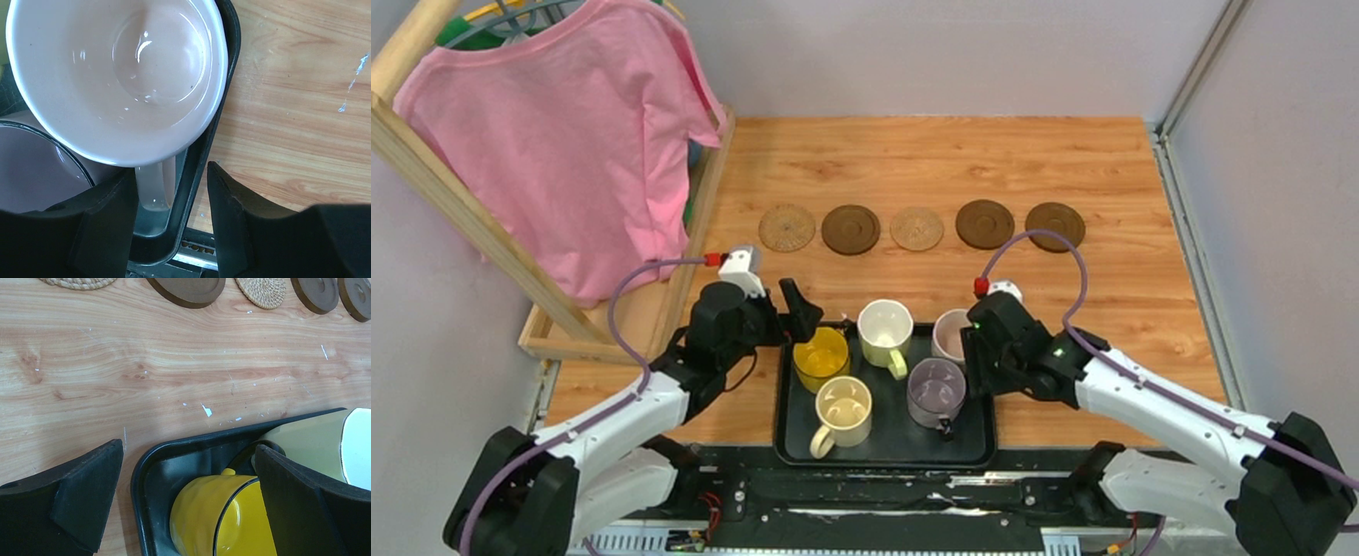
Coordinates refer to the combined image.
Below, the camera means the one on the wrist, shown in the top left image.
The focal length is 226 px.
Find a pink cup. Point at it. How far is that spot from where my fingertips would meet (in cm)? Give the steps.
Where the fingertips would meet: pixel (174, 167), depth ≈ 14.9 cm
Pink cup: pixel (116, 75), depth ≈ 16.5 cm
Ahead = object depth - fingertip depth = 16.5 - 14.9 = 1.6 cm
Right of the fingertips ≈ -4.3 cm
Down from the fingertips ≈ -6.5 cm
Straight-line distance = √(ahead² + right² + down²) = √(1.6² + (-4.3)² + (-6.5)²) = 8.0 cm
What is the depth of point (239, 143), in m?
0.185
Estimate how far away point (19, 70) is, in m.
0.092
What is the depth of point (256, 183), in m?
0.196
